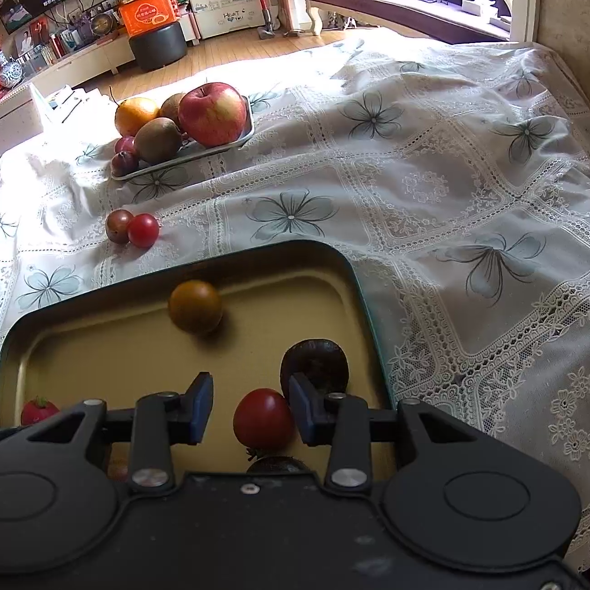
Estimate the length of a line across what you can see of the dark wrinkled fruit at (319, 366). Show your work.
Actual size ≈ 4.0 cm
Endpoints: (280, 373), (347, 362)
Size in the image = √((347 - 280)² + (373 - 362)²) = 68 px
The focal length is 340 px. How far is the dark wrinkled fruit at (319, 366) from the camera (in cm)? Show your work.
Depth = focal length · actual size / size in the image = 340 · 4.0 / 68 = 20.0 cm
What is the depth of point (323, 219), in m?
0.285
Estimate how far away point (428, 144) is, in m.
0.286
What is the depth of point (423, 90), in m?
0.327
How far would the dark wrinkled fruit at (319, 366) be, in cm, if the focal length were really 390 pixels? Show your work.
Depth = focal length · actual size / size in the image = 390 · 4.0 / 68 = 22.9 cm
